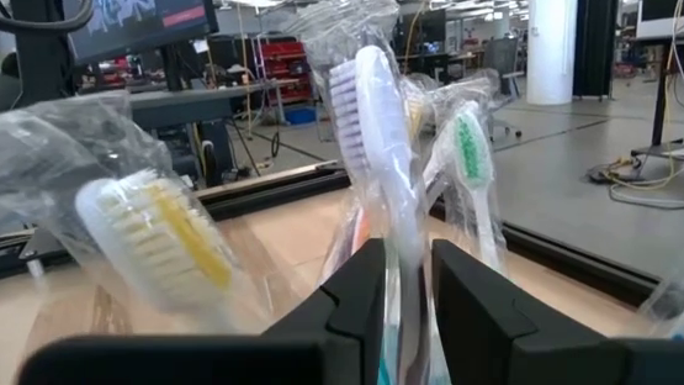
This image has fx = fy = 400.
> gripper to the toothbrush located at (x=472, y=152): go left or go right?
My answer: right.
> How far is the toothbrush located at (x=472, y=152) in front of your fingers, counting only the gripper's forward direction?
Estimated 5.6 cm.
